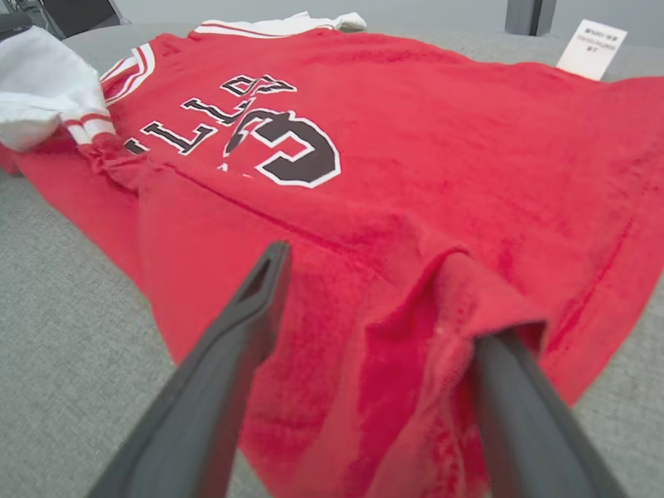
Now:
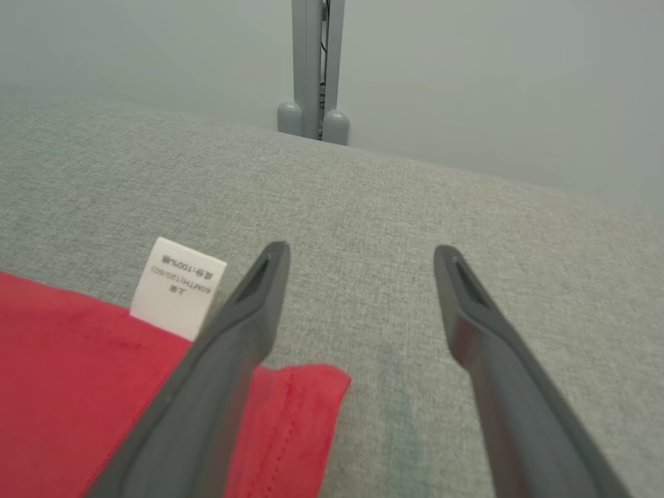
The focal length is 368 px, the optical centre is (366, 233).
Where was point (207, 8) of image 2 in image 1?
out of view
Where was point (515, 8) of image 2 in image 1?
out of view
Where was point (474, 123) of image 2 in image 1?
out of view
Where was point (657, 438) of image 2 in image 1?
out of view
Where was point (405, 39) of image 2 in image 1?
out of view
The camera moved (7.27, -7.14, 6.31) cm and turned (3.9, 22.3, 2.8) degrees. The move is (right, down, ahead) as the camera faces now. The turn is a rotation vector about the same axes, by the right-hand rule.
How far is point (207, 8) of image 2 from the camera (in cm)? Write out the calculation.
Match in image 1: out of view, so can't triangulate
Estimated depth ≈ 48.0 cm
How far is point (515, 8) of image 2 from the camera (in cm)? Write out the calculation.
Match in image 1: out of view, so can't triangulate
Estimated depth ≈ 41.6 cm
